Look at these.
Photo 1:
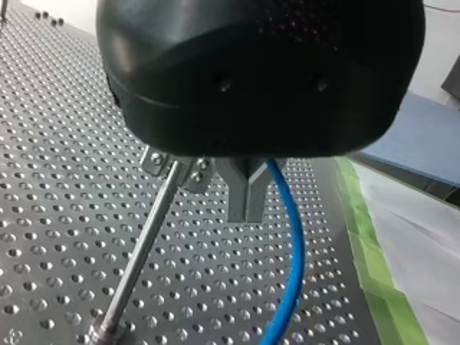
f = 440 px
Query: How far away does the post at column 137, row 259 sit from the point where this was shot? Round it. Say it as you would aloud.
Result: Eight inches.
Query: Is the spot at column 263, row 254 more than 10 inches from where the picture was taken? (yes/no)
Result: Yes.
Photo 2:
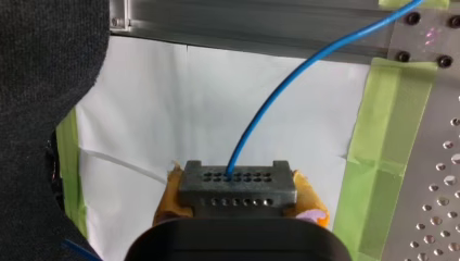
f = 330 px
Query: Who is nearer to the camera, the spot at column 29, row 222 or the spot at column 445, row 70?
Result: The spot at column 445, row 70.
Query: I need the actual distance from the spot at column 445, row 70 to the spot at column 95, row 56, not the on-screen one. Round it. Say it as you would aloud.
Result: Fourteen inches.
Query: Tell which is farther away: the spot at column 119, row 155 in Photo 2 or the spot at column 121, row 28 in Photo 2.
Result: The spot at column 119, row 155 in Photo 2.
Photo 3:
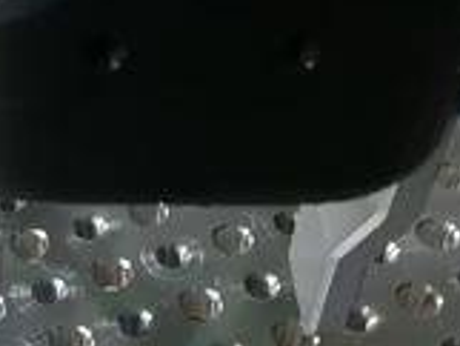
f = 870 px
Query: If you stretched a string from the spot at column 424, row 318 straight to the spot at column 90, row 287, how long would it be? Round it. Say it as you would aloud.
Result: Three inches.
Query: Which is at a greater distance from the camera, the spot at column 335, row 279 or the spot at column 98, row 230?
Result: The spot at column 98, row 230.
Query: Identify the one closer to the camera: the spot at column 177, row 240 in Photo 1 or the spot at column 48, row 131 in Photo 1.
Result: The spot at column 177, row 240 in Photo 1.
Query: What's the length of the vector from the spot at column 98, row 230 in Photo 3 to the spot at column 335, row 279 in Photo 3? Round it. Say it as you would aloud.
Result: Two inches.
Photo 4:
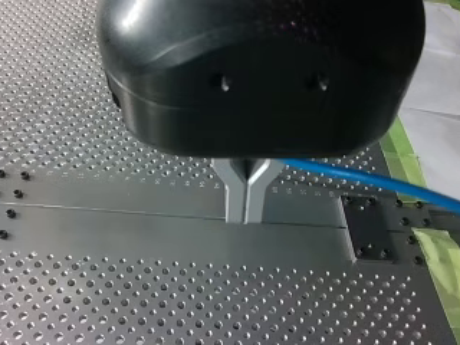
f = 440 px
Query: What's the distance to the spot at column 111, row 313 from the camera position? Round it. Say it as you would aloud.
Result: Eighteen inches.
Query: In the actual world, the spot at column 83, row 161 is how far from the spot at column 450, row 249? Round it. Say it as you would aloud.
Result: Nineteen inches.
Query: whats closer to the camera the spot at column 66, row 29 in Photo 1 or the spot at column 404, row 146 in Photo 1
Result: The spot at column 66, row 29 in Photo 1.
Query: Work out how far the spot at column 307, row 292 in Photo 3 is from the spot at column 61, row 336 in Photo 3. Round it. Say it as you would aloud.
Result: Two inches.
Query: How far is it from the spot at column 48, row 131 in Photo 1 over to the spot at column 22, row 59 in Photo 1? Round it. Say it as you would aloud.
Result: Eight inches.
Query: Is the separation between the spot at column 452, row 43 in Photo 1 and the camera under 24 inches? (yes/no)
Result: No.
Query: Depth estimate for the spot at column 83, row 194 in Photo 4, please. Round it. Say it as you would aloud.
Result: Twenty-two inches.
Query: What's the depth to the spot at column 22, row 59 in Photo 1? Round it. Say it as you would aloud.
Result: Twenty-one inches.
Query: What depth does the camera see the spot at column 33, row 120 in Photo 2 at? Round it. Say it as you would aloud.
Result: Fifteen inches.
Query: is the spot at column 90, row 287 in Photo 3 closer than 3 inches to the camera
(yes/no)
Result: No.
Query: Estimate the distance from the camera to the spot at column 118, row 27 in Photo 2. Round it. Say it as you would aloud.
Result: Fifteen inches.
